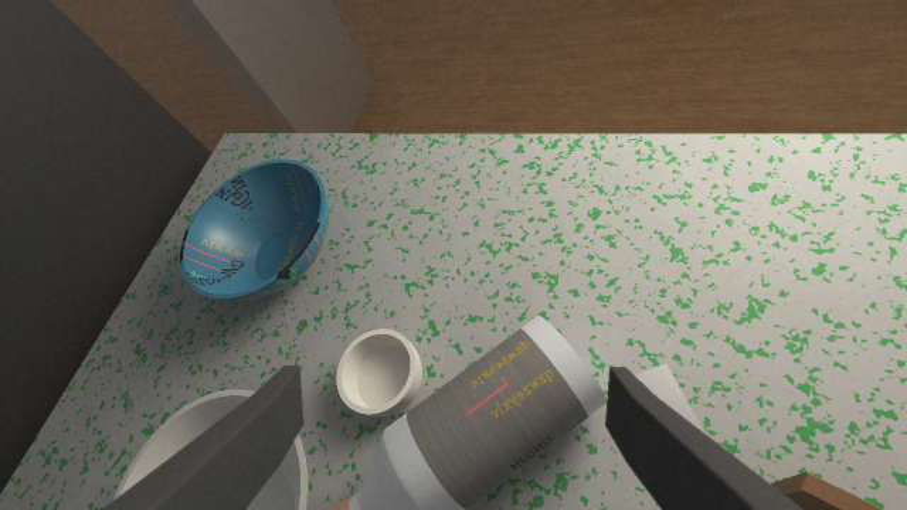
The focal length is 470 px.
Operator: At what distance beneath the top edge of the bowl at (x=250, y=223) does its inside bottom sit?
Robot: 5.4 centimetres
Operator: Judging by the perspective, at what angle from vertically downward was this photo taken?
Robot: 34°
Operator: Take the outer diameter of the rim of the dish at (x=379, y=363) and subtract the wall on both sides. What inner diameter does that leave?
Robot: 5.7 centimetres
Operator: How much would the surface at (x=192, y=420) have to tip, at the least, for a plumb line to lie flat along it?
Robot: 30°
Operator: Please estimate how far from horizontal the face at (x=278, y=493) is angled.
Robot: 0°
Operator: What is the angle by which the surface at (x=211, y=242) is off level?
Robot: 58°
